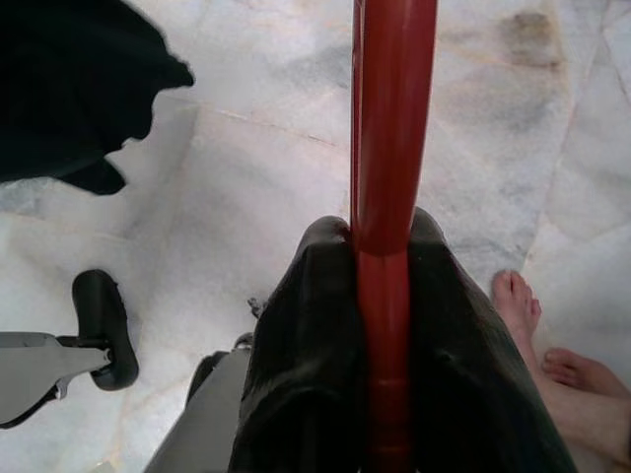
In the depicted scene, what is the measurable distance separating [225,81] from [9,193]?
393 millimetres

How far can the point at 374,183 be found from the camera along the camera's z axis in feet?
0.200

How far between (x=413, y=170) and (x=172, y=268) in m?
0.631

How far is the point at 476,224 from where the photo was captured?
65.3 centimetres

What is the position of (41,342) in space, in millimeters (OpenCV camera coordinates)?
(-320, 132, 462)

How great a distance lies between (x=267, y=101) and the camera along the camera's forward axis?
0.652 m

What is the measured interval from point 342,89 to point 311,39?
9.8 cm

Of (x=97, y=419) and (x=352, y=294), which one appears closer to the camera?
(x=352, y=294)

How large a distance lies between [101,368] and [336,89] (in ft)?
1.819

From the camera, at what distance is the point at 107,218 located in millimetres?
640

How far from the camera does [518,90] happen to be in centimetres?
66.2

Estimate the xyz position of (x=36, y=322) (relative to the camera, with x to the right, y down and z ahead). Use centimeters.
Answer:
(-44.9, 15.0, 63.6)

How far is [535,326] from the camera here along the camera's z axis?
63.1cm

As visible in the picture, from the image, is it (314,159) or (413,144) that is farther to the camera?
(314,159)

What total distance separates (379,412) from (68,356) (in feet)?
1.848

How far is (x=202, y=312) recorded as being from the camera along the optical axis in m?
0.635

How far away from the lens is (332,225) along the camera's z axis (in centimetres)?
8.5

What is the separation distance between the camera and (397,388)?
6.1 centimetres

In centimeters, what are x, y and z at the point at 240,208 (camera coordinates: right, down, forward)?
(-12.3, -3.4, 64.2)

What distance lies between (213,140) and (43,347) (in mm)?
370

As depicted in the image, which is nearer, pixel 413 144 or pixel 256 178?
pixel 413 144
